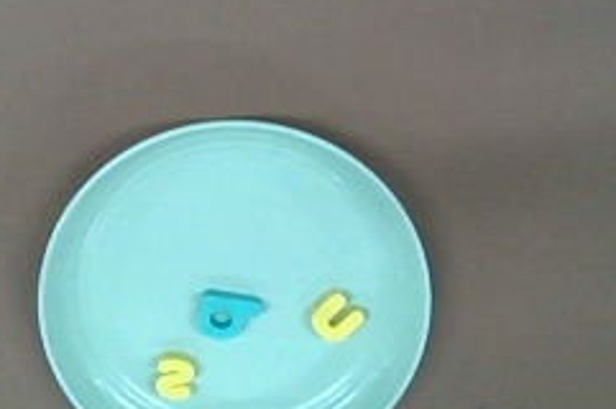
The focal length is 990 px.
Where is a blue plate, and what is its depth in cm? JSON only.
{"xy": [236, 287], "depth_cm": 51.7}
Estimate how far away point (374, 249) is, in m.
0.508
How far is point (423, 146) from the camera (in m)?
0.505
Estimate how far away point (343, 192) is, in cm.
50.2
